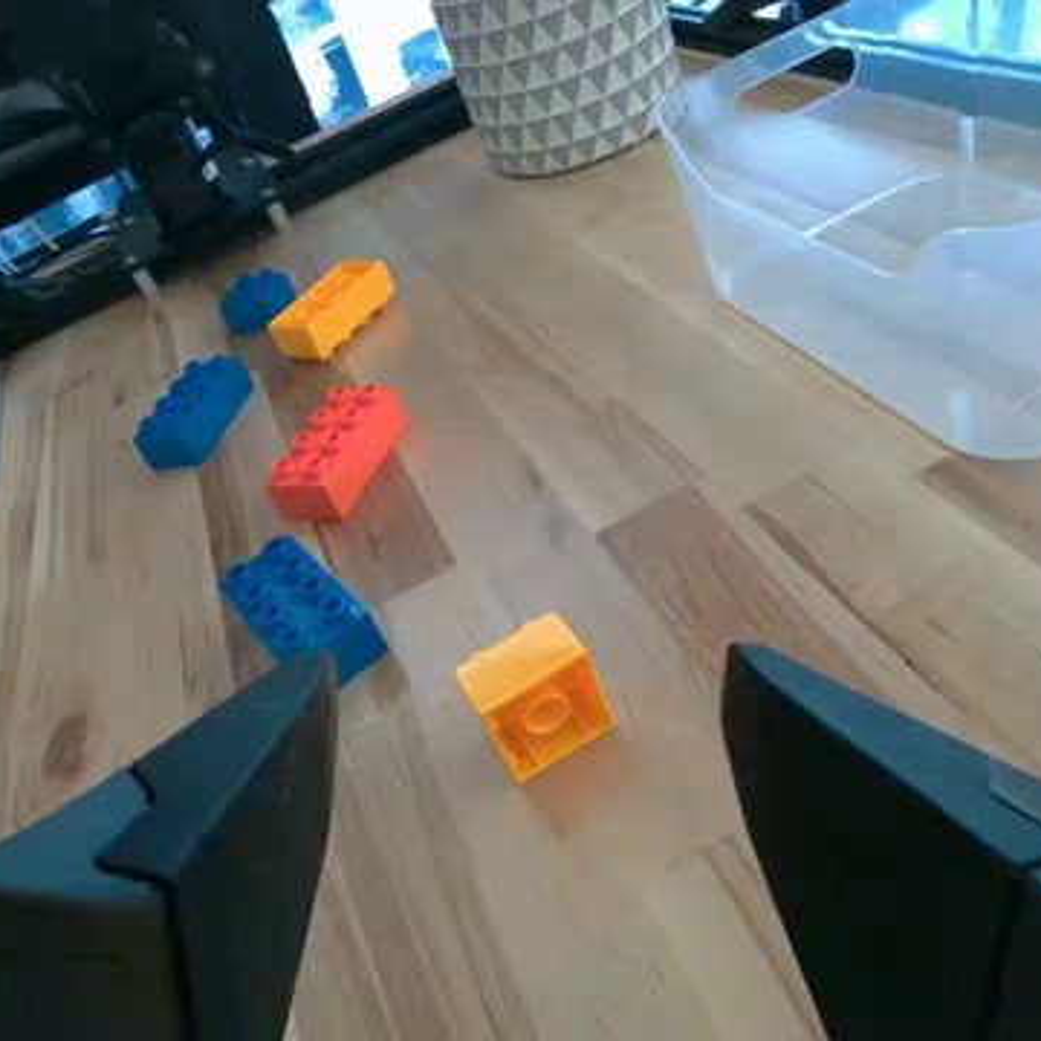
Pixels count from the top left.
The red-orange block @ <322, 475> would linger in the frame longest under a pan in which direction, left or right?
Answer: left
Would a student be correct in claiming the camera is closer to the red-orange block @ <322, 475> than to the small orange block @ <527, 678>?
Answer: no
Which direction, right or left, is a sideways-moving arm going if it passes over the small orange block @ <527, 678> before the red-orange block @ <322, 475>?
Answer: left
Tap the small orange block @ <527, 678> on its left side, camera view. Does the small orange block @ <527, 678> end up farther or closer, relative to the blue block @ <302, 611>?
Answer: farther
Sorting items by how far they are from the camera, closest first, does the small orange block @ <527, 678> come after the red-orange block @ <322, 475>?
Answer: no
